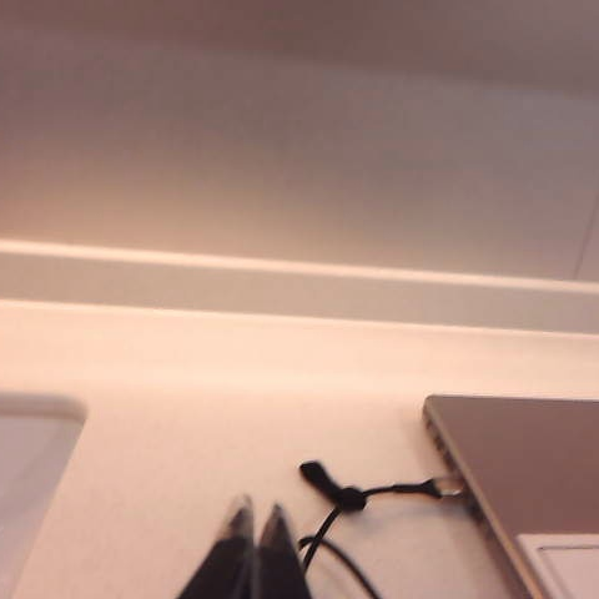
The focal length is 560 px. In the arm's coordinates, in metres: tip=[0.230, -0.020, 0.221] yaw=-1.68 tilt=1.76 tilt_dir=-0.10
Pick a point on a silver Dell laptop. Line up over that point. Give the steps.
Silver Dell laptop: pixel (584, 489)
Where the gripper would land: below the picture
Gap right in the picture ≈ 0.175 m
Gap up in the picture ≈ 0.195 m
Picture right, in the arm's axes = (cos(yaw), sin(yaw)) = (cos(-1.68), sin(-1.68)) = (-0.109, -0.994)
Picture up, in the arm's axes = (-sin(yaw), cos(yaw)) = (0.994, -0.109)
Move = gap right · picture right + gap up · picture up = 0.175 · (-0.109, -0.994) + 0.195 · (0.994, -0.109) = (0.175, -0.195) m
Goal = tip + move = (0.230, -0.020) + (0.175, -0.195) = (0.405, -0.215) m
Length of the move = √(0.175² + (-0.195)²) = 0.262 m
Lined up before the move (within 0.02 m)? 0.262 ≥ 0.02, so no
